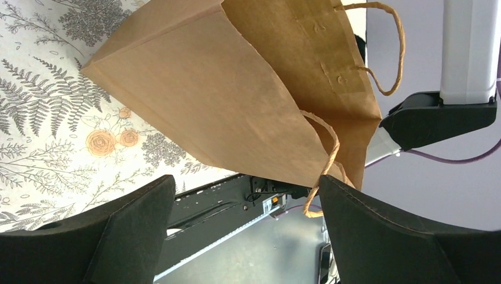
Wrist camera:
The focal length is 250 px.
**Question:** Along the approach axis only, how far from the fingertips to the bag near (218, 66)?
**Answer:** 3.2 in

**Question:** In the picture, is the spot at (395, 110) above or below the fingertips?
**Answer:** above

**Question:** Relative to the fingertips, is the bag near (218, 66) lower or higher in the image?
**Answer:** higher

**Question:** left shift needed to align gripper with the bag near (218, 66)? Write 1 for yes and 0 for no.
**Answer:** 1

